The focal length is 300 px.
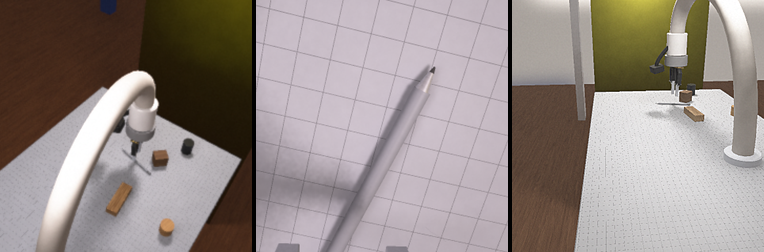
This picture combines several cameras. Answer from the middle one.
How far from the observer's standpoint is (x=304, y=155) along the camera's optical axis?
0.451ft

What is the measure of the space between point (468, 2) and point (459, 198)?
0.291 feet

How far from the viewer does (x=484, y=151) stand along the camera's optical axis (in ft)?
0.48

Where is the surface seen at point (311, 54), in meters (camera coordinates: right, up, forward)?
(-0.030, 0.031, 0.126)

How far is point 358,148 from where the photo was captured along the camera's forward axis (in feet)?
0.46

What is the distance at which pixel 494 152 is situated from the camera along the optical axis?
14.6cm

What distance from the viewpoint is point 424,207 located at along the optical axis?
150mm

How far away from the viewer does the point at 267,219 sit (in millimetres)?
144

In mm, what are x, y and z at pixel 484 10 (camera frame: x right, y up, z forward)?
(42, 48, 129)

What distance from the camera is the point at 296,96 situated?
0.13 metres

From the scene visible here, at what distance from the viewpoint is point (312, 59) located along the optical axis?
0.13 m

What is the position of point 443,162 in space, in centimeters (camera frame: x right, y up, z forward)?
(2.8, -1.7, 14.5)

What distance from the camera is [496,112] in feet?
0.46
